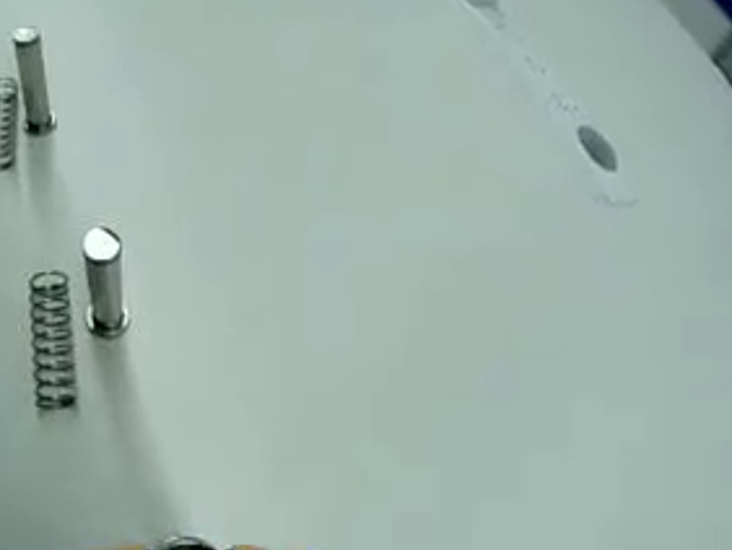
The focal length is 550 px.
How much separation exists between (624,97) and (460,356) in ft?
1.177

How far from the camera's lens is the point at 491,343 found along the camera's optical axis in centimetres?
25.9

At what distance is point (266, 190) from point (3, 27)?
0.620 ft

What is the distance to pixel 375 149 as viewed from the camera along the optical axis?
0.289 m

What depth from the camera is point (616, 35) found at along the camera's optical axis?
0.544 meters

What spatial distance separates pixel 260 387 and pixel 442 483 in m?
0.087

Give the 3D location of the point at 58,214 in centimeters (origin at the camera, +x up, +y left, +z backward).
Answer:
(2.7, 12.8, -20.4)

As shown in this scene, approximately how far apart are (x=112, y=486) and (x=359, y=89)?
0.815ft

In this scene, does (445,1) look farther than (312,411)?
Yes

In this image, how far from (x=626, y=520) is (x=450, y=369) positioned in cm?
13.6

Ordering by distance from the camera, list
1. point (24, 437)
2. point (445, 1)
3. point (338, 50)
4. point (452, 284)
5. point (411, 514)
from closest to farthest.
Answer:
point (24, 437) < point (411, 514) < point (452, 284) < point (338, 50) < point (445, 1)

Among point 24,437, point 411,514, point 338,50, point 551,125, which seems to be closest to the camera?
point 24,437

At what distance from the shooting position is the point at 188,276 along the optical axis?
0.703 ft

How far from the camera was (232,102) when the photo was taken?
269 mm

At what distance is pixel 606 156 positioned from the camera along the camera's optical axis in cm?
38.8

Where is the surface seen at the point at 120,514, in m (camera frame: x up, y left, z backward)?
(-0.084, 0.080, -0.162)

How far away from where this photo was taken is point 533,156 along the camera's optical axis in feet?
1.129

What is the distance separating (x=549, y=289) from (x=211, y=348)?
0.186 metres

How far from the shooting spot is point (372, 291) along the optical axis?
0.245m

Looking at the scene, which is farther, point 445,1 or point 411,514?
point 445,1

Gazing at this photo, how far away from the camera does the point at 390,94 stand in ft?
1.043

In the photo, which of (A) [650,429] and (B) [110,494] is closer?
(B) [110,494]

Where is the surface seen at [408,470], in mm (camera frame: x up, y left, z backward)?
(-78, -21, -213)
